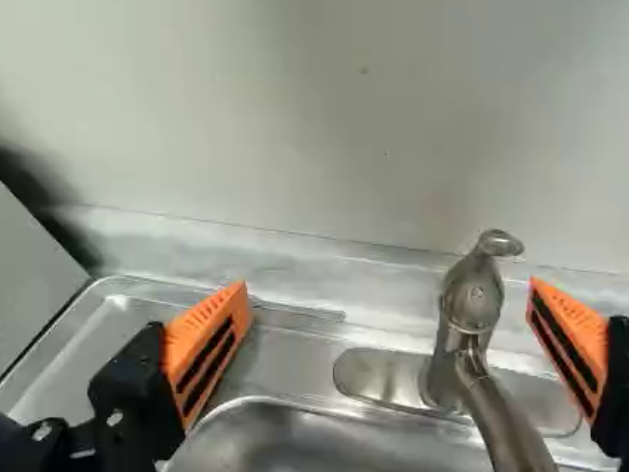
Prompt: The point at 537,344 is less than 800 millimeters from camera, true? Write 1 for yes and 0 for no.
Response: 1

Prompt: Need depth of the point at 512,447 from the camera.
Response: 176 millimeters

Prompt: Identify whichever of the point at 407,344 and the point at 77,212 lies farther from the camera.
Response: The point at 77,212

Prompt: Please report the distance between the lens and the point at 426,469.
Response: 426 millimeters

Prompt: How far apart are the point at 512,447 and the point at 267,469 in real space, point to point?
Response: 425 millimeters

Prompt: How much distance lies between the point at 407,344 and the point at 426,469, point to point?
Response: 152 millimeters

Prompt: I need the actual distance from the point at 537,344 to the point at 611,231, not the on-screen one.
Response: 164 millimeters

